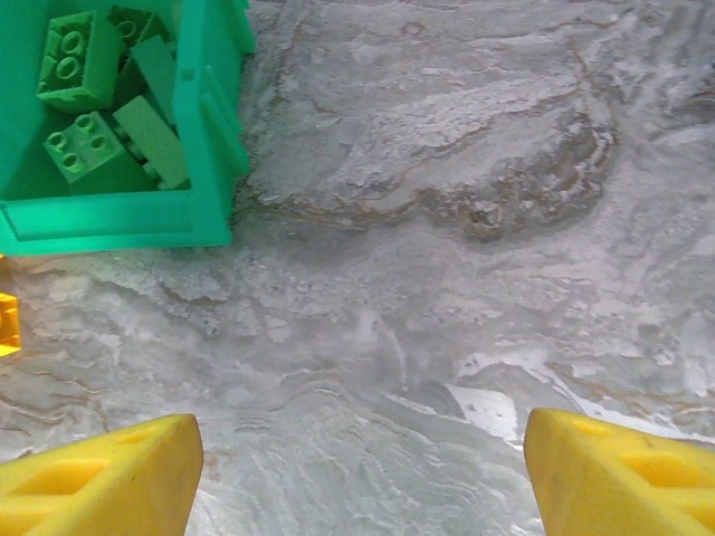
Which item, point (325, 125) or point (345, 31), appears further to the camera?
point (345, 31)

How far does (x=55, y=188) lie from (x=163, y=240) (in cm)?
8.4

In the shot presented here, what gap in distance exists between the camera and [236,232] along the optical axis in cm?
24.6

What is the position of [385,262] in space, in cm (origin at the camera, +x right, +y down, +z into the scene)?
(1.4, -0.3, 23.3)

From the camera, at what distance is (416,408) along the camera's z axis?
20.9 cm

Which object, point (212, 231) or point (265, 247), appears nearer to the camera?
point (212, 231)

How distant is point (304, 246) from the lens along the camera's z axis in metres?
0.240

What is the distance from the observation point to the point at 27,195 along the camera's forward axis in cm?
22.3

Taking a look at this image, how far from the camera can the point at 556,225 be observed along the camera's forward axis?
23.0 centimetres

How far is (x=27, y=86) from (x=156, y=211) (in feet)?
0.358

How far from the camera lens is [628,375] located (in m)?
0.204

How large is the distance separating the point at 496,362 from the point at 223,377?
136 mm

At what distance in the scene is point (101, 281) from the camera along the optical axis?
0.244 metres

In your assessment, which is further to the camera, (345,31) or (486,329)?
(345,31)

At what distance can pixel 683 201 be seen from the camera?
22.8 cm

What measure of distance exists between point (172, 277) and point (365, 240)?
0.358ft

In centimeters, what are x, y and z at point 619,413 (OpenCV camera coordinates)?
(12.0, 6.7, 20.0)

